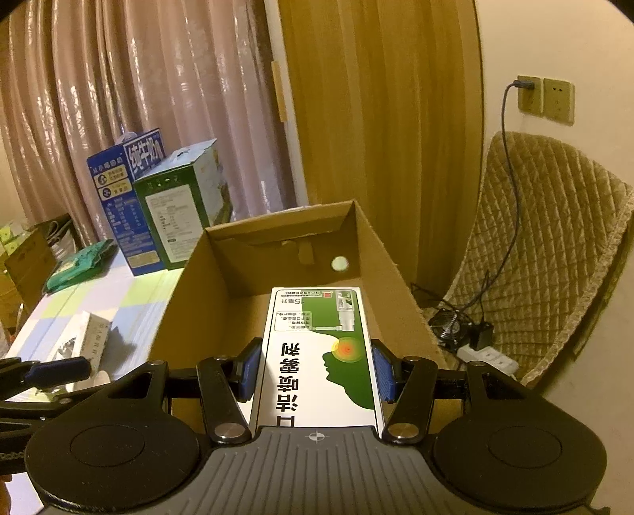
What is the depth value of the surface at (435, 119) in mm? It's 627 mm away.
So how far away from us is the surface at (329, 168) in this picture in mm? That's 669 mm.
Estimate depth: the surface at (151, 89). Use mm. 1096 mm or so.
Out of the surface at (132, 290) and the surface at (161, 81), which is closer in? I'd say the surface at (132, 290).
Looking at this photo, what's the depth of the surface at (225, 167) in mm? Estimated at 1387 mm.
